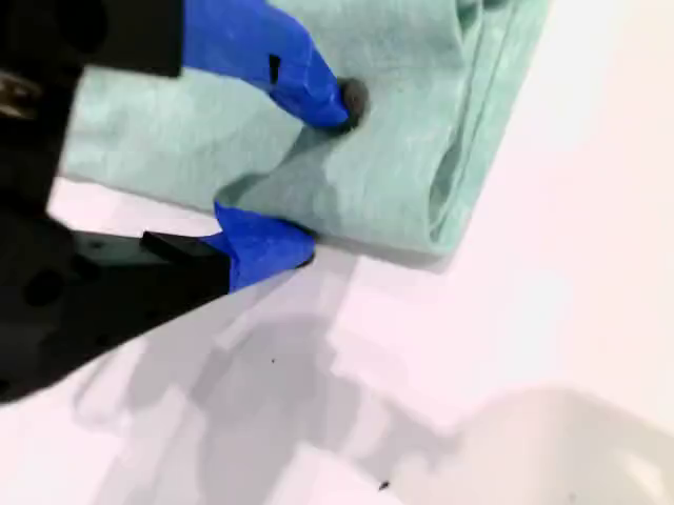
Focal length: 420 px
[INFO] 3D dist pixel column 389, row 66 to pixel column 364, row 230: 50 mm
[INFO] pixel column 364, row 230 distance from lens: 117 mm
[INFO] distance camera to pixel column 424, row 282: 125 mm
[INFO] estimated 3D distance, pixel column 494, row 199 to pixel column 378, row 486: 88 mm
